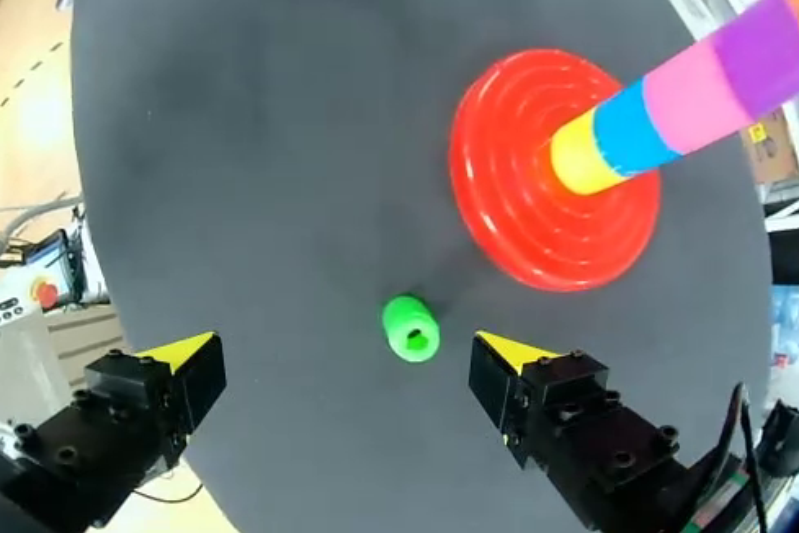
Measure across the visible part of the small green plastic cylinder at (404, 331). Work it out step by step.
Actual span ≈ 2.4 cm
Opposite edges: (388, 340), (433, 317)
Apparent span = √((433 − 388)² + (340 − 317)²) = 51 px
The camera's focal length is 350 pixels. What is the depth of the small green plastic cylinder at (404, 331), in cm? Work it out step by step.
Distance = focal length × actual span ÷ apparent span = 350 × 2.4 ÷ 51 = 16.5 cm
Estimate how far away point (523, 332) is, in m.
0.202
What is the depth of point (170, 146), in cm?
22.8
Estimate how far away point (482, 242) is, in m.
0.203
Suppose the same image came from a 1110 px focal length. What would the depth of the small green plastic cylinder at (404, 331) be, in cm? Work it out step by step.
Distance = focal length × actual span ÷ apparent span = 1110 × 2.4 ÷ 51 = 52.2 cm
